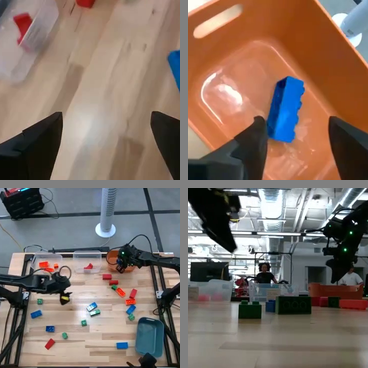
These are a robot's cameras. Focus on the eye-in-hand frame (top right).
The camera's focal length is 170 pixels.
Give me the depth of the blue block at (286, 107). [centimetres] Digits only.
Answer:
17.2
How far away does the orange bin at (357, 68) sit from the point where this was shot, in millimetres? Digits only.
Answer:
161
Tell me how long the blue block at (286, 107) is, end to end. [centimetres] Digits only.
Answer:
6.5
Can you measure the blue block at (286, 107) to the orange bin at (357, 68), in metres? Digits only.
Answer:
0.078
